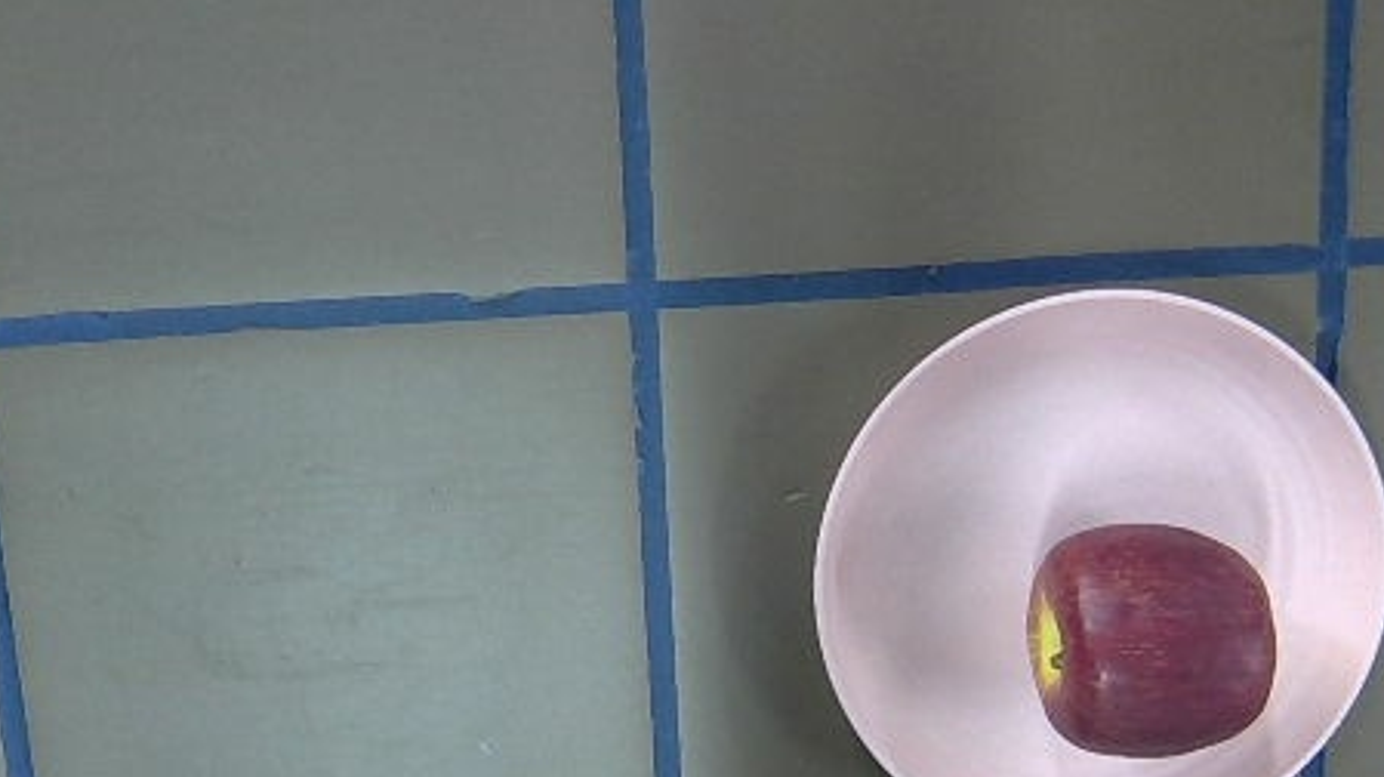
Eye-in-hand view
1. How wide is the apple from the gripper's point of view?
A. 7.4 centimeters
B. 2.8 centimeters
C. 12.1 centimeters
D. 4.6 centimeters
A
